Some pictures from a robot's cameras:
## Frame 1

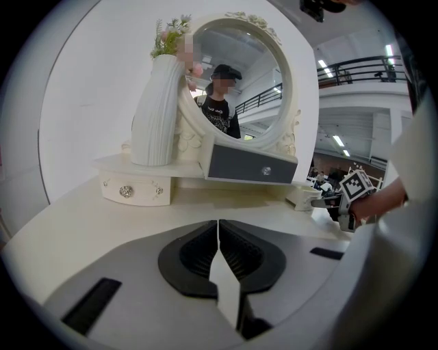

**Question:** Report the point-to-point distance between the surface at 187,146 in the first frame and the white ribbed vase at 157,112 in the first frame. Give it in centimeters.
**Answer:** Around 13.9 centimeters.

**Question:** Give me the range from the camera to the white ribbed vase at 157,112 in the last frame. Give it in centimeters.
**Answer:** Around 16.1 centimeters.

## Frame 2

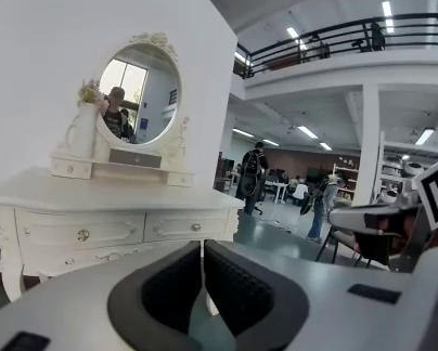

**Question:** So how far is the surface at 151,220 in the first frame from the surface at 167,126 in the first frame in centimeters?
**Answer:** Around 18.4 centimeters.

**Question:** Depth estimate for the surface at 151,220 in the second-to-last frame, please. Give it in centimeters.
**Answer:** Around 16.5 centimeters.

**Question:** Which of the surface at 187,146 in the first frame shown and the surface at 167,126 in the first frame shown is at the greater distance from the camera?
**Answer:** The surface at 187,146 in the first frame shown.

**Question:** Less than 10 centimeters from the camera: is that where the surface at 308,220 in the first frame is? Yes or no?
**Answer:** No.

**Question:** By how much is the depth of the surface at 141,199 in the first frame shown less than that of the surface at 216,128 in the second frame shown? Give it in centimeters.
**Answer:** 97.5 centimeters.

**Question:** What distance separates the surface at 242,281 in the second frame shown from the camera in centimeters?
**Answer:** Around 7.3 centimeters.

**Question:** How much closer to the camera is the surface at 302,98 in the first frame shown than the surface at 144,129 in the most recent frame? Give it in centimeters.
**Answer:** 46.5 centimeters.

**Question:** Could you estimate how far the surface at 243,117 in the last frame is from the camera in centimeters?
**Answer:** Around 465.4 centimeters.

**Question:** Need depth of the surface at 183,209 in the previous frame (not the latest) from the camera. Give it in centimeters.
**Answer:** Around 22.0 centimeters.

